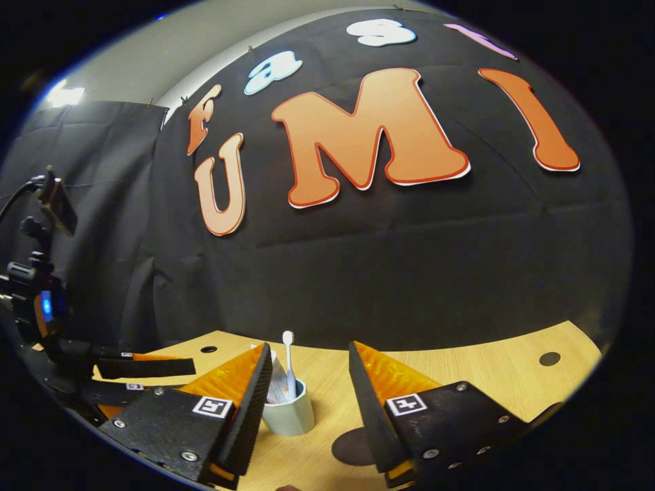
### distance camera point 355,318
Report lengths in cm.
Approximately 44 cm.

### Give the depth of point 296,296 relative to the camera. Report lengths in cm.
Approximately 49 cm.

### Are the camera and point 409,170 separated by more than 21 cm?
Yes.

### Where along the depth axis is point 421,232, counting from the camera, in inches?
Approximately 13 in.

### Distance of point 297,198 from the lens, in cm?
Approximately 43 cm.

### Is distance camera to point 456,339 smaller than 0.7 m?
Yes.

